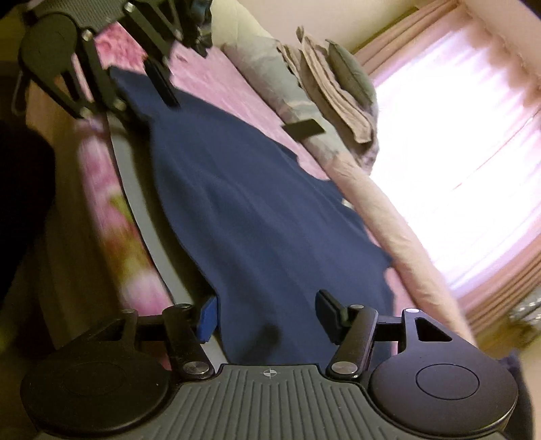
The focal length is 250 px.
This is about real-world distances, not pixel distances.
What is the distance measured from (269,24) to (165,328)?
66.21 inches

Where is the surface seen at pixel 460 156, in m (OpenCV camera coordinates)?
(1.409, -0.553, 1.347)

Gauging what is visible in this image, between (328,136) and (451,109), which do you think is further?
(451,109)

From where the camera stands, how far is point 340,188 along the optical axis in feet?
2.44

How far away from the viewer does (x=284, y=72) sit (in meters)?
0.86

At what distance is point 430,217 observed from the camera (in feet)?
4.98

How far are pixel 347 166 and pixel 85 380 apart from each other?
0.81 meters

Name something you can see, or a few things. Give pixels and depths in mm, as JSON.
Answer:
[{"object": "rolled pink blanket", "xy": [399, 233], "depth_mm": 701}, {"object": "grey pillow", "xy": [354, 72], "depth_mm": 873}, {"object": "small black card", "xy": [302, 128], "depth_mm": 769}]

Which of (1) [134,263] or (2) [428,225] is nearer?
(1) [134,263]

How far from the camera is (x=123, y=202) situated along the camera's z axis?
0.14 meters

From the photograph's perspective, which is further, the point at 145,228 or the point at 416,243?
the point at 416,243

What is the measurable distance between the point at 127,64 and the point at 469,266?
2.10 m

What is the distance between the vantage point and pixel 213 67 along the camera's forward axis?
0.64 m

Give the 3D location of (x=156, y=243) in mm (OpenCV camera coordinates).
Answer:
(-66, 7, 138)

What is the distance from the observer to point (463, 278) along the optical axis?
141.1cm

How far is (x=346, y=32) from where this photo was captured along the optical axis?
1433mm

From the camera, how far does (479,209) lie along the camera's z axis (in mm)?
1313

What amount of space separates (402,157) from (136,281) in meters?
1.89
